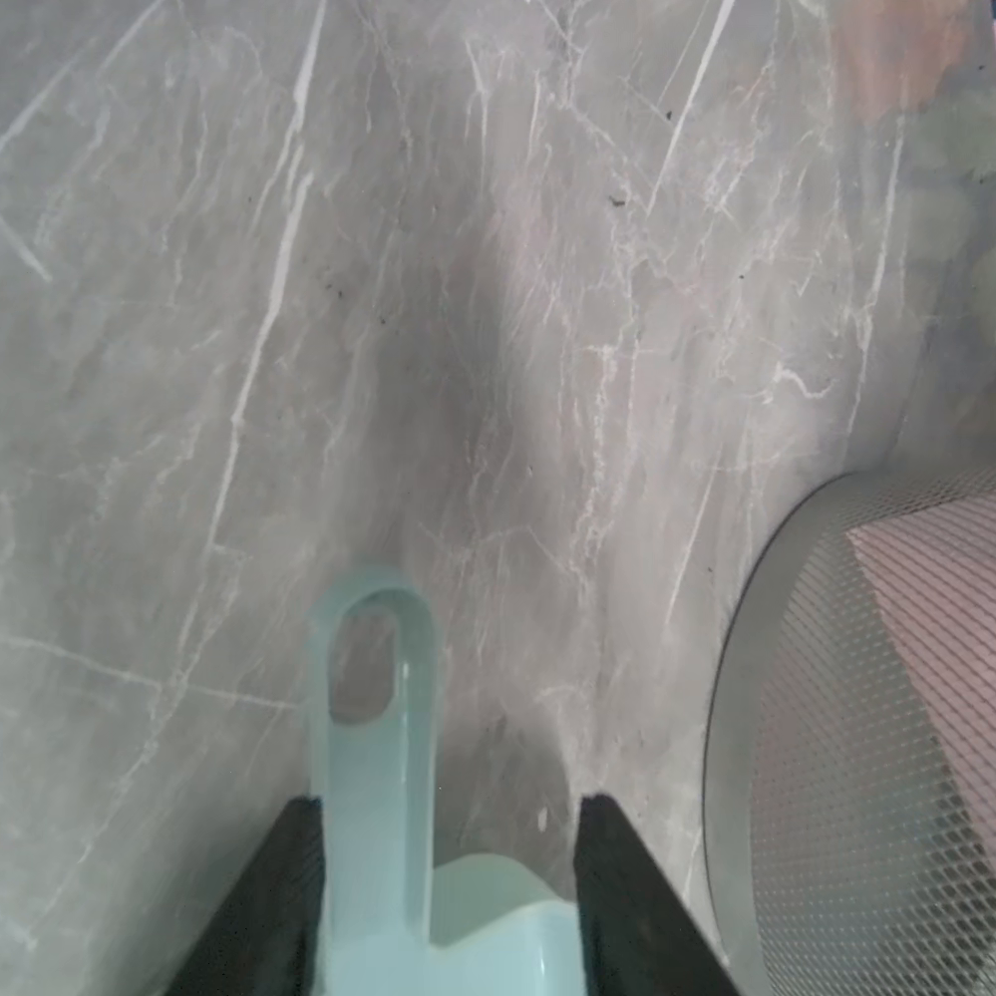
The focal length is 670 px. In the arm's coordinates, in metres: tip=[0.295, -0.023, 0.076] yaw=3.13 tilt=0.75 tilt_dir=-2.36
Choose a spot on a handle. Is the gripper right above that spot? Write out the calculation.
Handle: at (370, 762)
Spot straight below the gripper: (279, 710)
Error right in the picture ~ 0.021 m
Error up in the picture ~ -0.015 m
Picture right, in the arm's axes = (cos(yaw), sin(yaw)) = (cos(3.13), sin(3.13)) = (-1.000, 0.012)
Picture up, in the arm's axes = (-sin(yaw), cos(yaw)) = (-0.012, -1.000)
Move = error right * picture right + error up * picture up = 0.021 * (-1.000, 0.012) + (-0.015) * (-0.012, -1.000) = (-0.021, 0.015) m
Target = tip + move = (0.295, -0.023) + (-0.021, 0.015) = (0.274, -0.008) m
Distance to move = sqrt((-0.021)**2 + 0.015**2) = 0.026 m
Lined up (within 0.02 m)? 0.026 >= 0.02, so no
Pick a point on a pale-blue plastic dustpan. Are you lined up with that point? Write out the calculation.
Pale-blue plastic dustpan: at (450, 953)
Spot straight below the gripper: (279, 710)
Error right in the picture ~ 0.039 m
Error up in the picture ~ -0.058 m
Picture right, in the arm's axes = (cos(yaw), sin(yaw)) = (cos(3.13), sin(3.13)) = (-1.000, 0.012)
Picture up, in the arm's axes = (-sin(yaw), cos(yaw)) = (-0.012, -1.000)
Move = error right * picture right + error up * picture up = 0.039 * (-1.000, 0.012) + (-0.058) * (-0.012, -1.000) = (-0.038, 0.058) m
Target = tip + move = (0.295, -0.023) + (-0.038, 0.058) = (0.257, 0.035) m
Distance to move = sqrt((-0.038)**2 + 0.058**2) = 0.069 m
Lined up (within 0.02 m)? 0.069 >= 0.02, so no
